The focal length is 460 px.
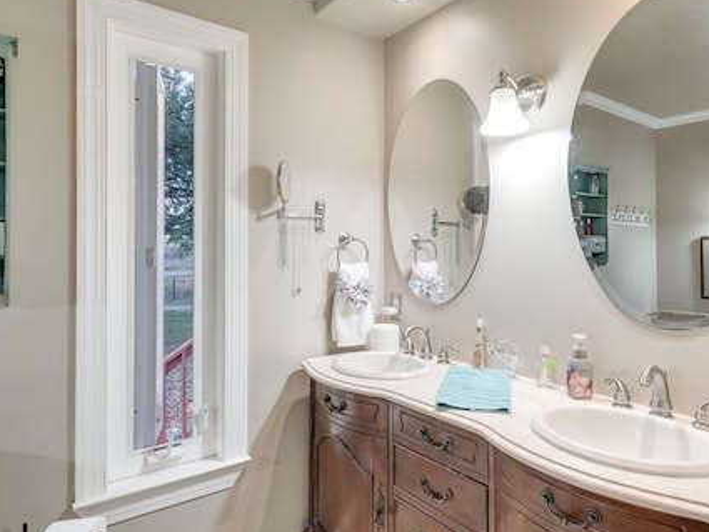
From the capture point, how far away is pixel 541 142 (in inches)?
64.3

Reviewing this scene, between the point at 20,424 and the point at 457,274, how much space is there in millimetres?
1627

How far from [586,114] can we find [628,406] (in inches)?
38.4

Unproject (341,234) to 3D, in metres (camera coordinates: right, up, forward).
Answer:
(-0.05, 0.16, 2.33)

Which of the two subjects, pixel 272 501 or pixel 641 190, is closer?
pixel 641 190

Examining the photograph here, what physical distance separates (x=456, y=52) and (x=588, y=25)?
656mm

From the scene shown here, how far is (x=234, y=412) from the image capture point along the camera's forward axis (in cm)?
203

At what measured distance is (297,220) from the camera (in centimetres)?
220

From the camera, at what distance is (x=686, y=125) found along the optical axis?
1.26 m

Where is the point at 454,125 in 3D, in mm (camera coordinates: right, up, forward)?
(463, 640, 2030)

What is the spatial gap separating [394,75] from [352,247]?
93cm

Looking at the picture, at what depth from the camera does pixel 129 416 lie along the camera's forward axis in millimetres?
1909

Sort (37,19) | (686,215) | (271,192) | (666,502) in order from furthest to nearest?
(271,192) → (37,19) → (686,215) → (666,502)

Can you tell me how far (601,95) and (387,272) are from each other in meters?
1.34

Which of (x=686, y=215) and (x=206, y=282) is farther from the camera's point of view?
(x=206, y=282)

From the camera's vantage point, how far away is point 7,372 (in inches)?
64.9

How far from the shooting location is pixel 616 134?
1430 millimetres

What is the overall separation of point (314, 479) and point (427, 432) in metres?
0.88

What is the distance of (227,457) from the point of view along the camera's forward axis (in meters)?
2.02

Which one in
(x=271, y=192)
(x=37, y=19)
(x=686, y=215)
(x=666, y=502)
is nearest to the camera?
(x=666, y=502)

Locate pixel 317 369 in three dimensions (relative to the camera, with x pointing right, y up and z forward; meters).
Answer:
(-0.14, -0.44, 2.01)

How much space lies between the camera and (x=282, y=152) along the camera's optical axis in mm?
2158
